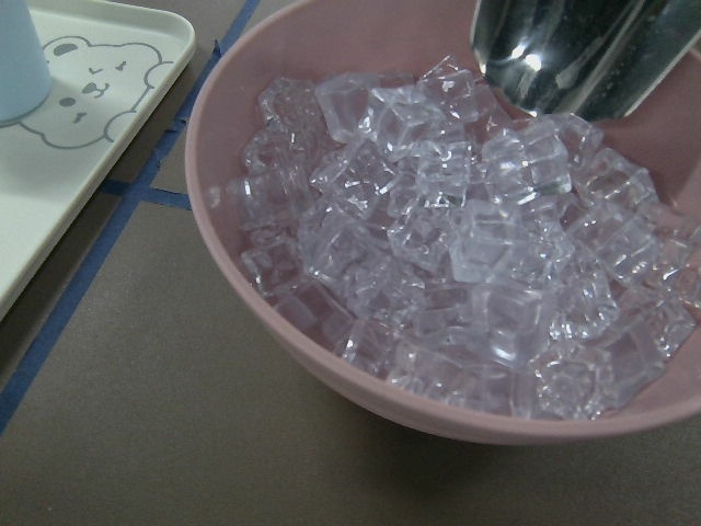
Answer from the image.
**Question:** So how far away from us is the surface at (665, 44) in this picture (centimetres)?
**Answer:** 19.9

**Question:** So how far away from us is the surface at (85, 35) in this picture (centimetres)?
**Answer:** 34.7

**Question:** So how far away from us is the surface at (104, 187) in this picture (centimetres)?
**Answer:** 27.4

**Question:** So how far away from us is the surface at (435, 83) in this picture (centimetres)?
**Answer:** 23.1

